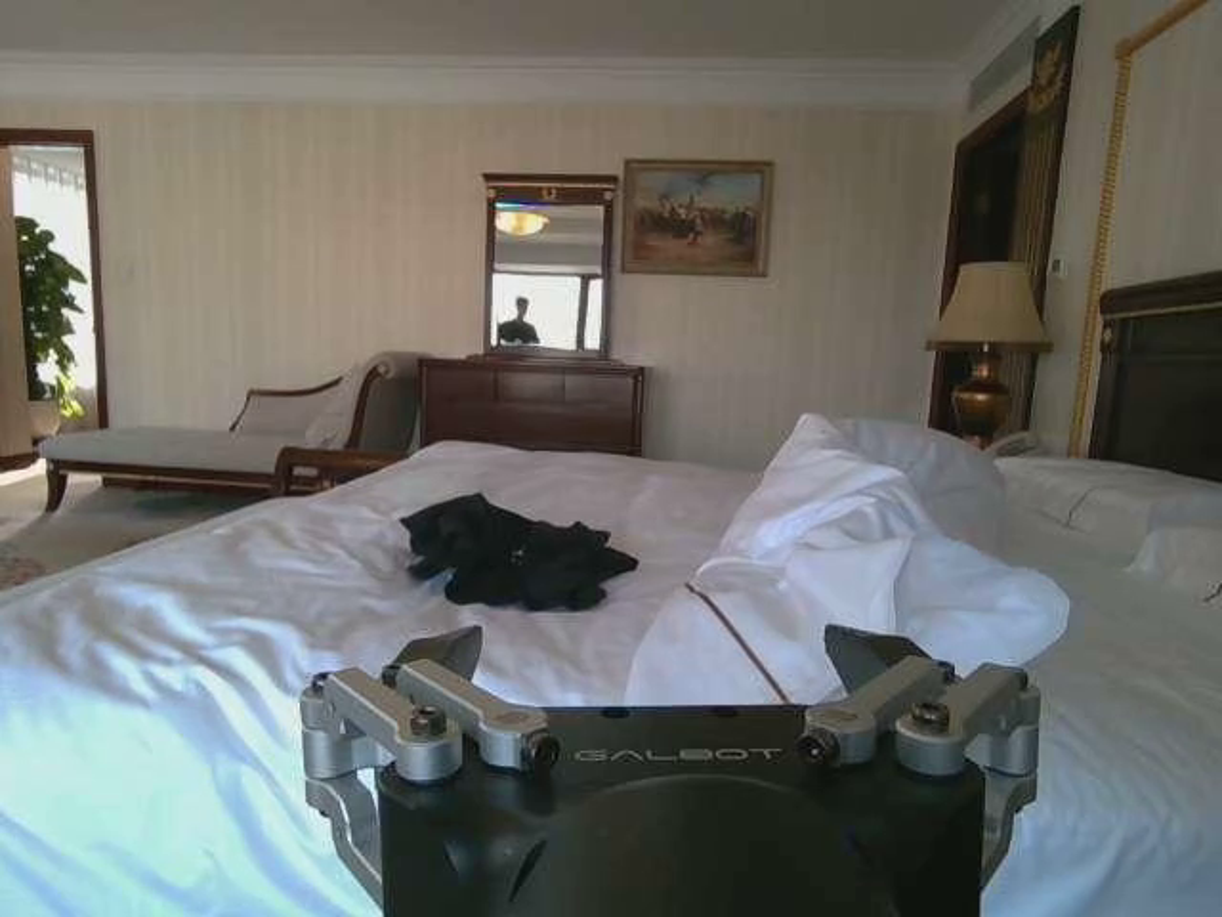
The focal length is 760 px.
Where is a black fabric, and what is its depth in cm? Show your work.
Pixel: (506, 558)
Edge pixels: (411, 543), (637, 565)
Size in the image = sqrt((637 - 411)**2 + (565 - 543)**2) = 227 px
Actual size ~ 31.7 cm
Distance from the camera = focal length * actual size / size in the image = 760 * 31.7 / 227 = 106.1 cm
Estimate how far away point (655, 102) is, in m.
3.96
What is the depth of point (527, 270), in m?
4.10
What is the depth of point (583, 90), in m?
3.98
